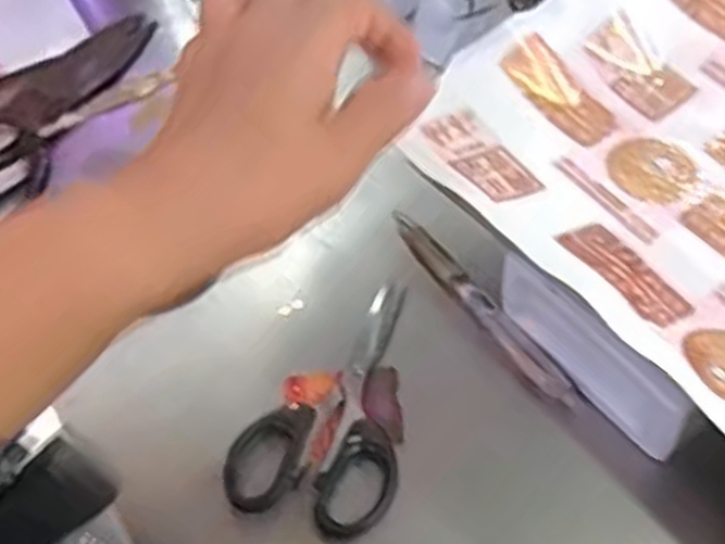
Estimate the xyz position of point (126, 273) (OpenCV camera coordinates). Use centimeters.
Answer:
(-7.2, 0.3, 29.2)

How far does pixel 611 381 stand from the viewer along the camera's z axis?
352 millimetres

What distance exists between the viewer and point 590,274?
0.339m

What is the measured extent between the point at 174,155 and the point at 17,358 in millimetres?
81

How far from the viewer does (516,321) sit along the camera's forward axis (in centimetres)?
39.5

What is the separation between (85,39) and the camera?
1.795ft

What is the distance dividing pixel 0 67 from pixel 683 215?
381 millimetres

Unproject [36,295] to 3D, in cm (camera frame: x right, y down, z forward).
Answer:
(-9.7, 1.0, 28.6)

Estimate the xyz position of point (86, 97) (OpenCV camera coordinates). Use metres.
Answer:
(-0.143, -0.089, 0.518)

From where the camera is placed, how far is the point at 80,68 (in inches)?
20.84

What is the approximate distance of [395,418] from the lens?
375 millimetres

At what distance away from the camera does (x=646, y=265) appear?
1.145 feet

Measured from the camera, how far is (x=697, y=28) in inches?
16.70

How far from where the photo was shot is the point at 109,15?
572mm
